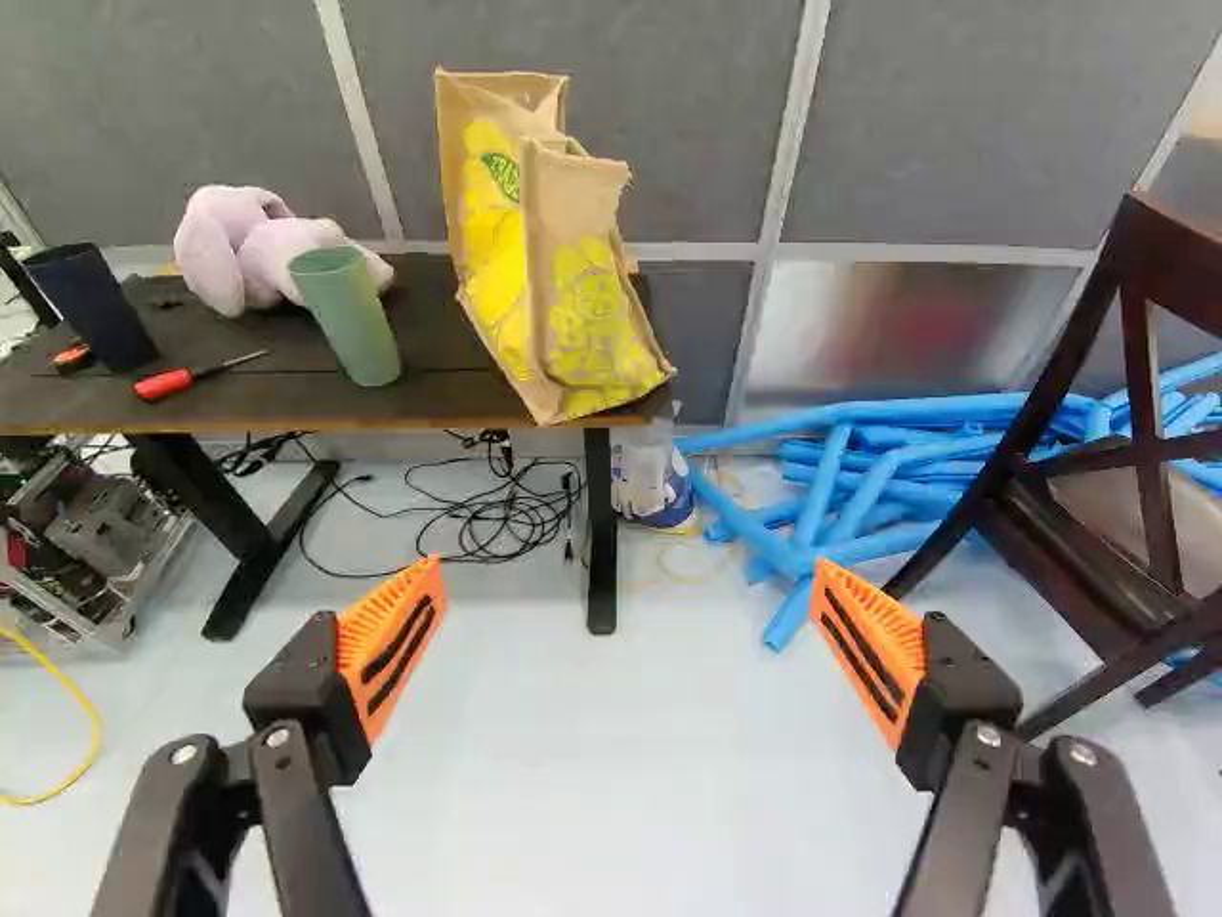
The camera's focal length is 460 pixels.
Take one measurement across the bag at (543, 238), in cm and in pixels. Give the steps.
True size ≈ 45.0 cm
Edges: (507, 73), (584, 418)
Apparent size = sqrt((584 - 507)^2 + (418 - 73)^2) = 353 px
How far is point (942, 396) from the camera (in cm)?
138.0
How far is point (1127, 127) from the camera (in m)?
0.913
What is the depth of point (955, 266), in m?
1.112
